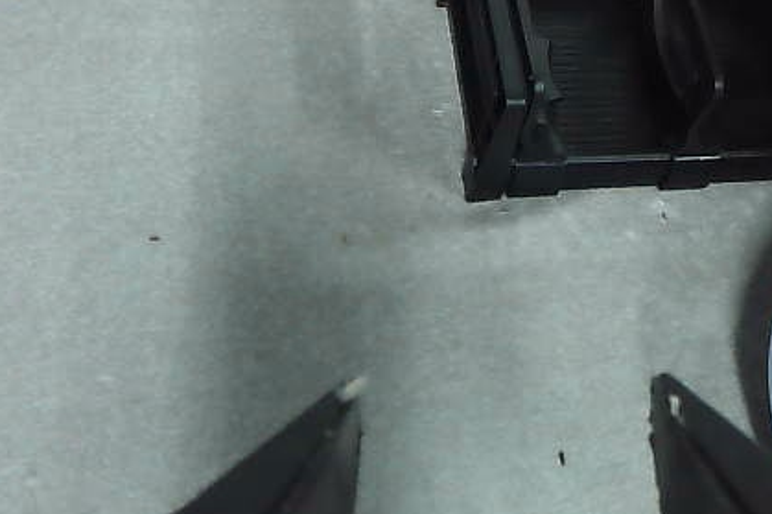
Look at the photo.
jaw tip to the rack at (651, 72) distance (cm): 31
